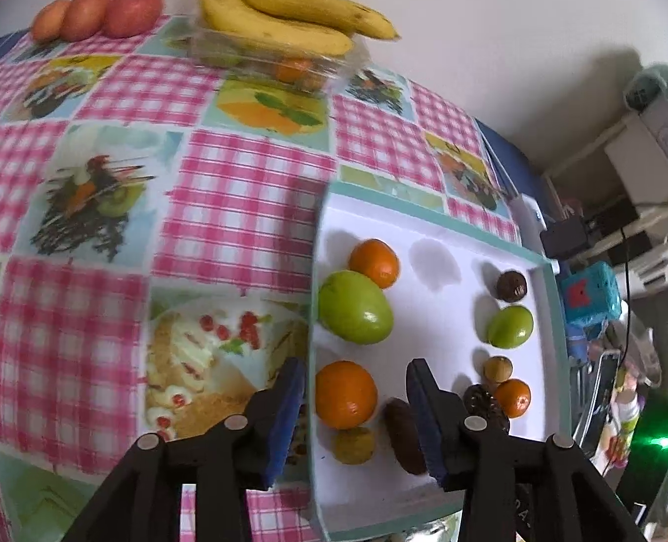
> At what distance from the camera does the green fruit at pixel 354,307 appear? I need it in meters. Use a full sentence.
The depth of the green fruit at pixel 354,307 is 0.166 m.
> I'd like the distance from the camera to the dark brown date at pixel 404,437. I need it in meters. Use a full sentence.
The z-distance from the camera to the dark brown date at pixel 404,437 is 0.167 m.
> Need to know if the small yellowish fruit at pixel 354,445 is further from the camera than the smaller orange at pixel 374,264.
no
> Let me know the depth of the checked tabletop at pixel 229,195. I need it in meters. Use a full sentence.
The camera depth at the checked tabletop at pixel 229,195 is 0.202 m.
